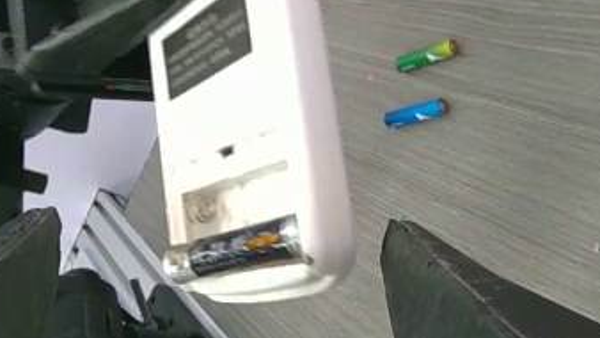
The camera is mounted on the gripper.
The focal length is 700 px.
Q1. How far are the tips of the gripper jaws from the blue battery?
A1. 29.3 centimeters.

